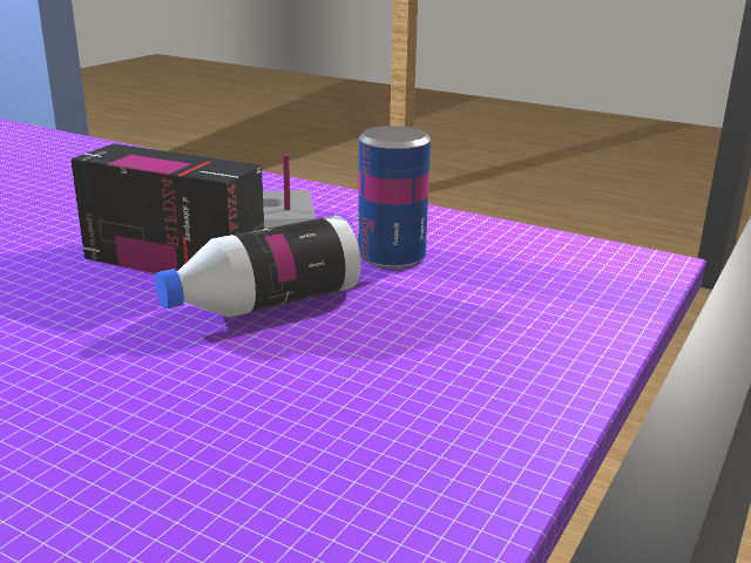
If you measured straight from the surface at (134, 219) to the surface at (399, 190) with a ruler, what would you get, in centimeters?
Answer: ~24.1cm
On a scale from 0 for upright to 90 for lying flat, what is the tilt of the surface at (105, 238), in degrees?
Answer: ~0°
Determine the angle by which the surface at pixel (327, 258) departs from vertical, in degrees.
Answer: ~21°
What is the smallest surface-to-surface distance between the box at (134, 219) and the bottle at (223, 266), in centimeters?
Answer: ~0.8cm
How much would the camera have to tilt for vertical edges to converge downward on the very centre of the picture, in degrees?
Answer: ~66°
